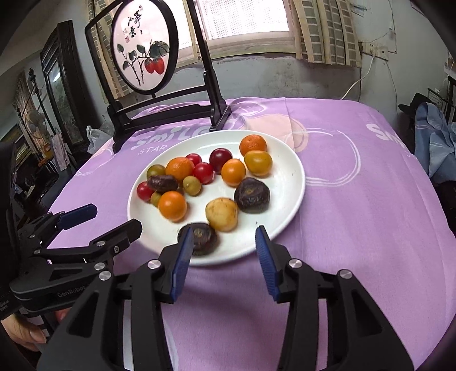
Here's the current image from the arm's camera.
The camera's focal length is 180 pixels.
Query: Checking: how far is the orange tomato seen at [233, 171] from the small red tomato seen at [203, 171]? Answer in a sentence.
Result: The direct distance between the orange tomato seen at [233, 171] and the small red tomato seen at [203, 171] works out to 0.048 meters.
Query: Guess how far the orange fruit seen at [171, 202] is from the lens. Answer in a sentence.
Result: Measured from the camera, the orange fruit seen at [171, 202] is 0.211 meters away.
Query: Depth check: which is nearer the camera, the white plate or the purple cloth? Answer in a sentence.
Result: From the camera's viewpoint, the closer of the white plate and the purple cloth is the purple cloth.
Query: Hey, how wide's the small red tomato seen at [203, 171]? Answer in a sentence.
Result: The real width of the small red tomato seen at [203, 171] is roughly 0.032 meters.
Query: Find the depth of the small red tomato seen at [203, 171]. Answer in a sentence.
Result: From the lens, the small red tomato seen at [203, 171] is about 0.255 meters away.
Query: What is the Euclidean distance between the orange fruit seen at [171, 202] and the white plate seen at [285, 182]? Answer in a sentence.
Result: The 3D distance between the orange fruit seen at [171, 202] and the white plate seen at [285, 182] comes to 0.153 meters.
